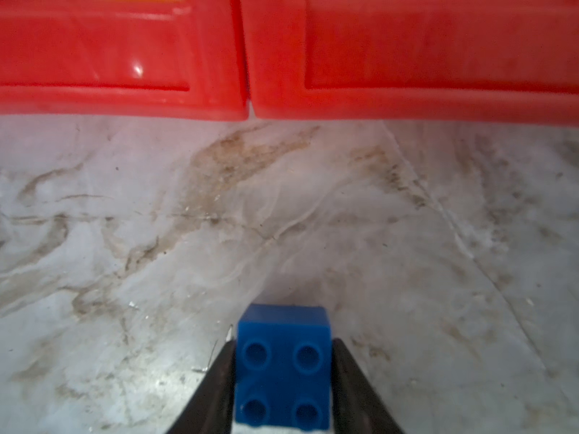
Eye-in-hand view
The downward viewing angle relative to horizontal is 87°.
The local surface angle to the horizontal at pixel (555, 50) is 49°.
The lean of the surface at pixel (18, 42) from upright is 40°.
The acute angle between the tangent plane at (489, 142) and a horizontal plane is 0°.
